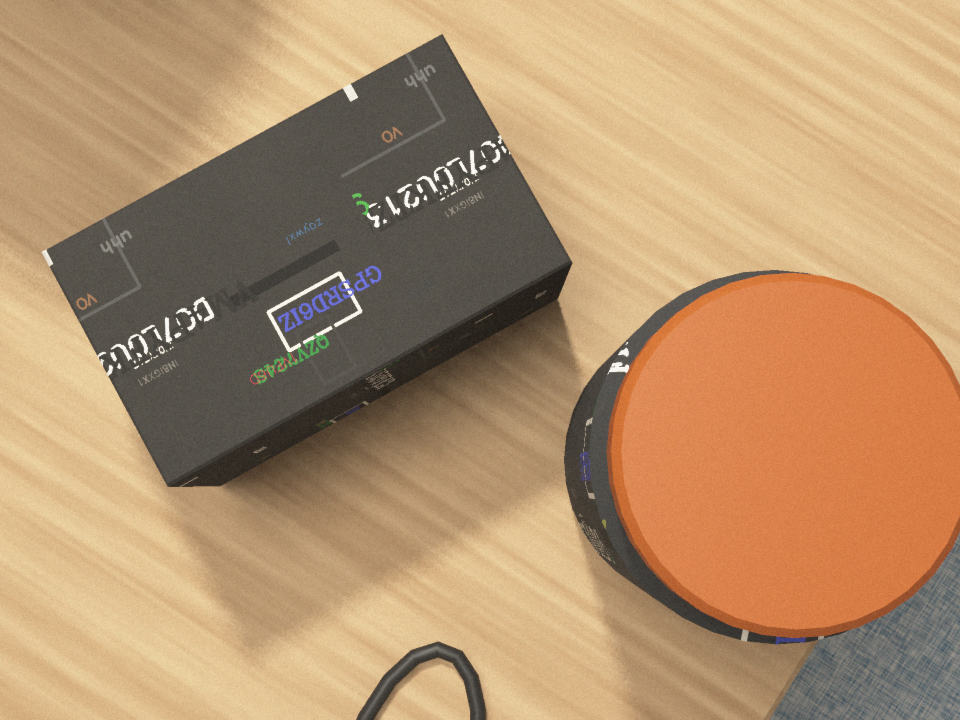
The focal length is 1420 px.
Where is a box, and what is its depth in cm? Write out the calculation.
Location: (311, 269)
Opposite edges: (110, 380), (514, 160)
Size in pixels = √((514 - 110)² + (380 - 160)²) = 460 px
Real size ≈ 11.5 cm
Distance from the camera = focal length × real size / size in pixels = 1420 × 11.5 / 460 = 35.5 cm
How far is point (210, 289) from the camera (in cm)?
35.5
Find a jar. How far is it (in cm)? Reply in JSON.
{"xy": [771, 457], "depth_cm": 29.7}
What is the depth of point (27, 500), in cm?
42.3
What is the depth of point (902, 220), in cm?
42.9
